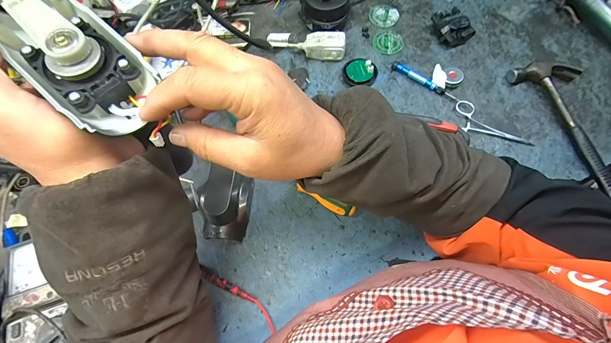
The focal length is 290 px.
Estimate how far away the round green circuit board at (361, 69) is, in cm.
48.2
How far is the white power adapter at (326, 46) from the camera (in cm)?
49.5
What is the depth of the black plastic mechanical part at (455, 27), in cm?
50.9
